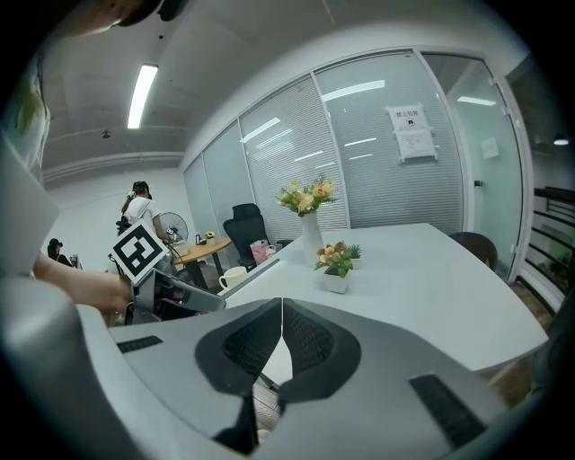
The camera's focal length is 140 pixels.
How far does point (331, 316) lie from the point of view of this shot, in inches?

3.0 inches

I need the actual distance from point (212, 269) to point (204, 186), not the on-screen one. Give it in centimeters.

173.8 centimeters

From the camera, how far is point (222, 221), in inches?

85.0 inches

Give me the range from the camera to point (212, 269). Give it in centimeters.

269.4 centimeters

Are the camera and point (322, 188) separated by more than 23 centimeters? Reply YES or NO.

YES

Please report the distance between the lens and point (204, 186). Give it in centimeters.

221.0 centimeters

